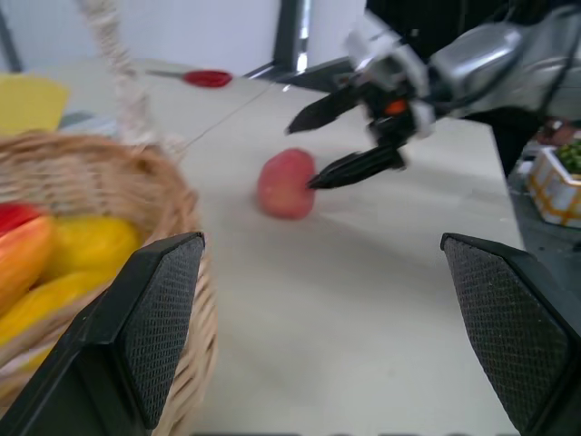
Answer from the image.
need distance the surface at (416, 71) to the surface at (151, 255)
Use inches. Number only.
9.5
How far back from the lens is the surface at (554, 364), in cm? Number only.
5.9
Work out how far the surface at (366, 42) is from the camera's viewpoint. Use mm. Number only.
247
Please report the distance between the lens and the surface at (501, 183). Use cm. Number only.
43.3
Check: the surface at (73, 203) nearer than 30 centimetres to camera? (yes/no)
Yes.
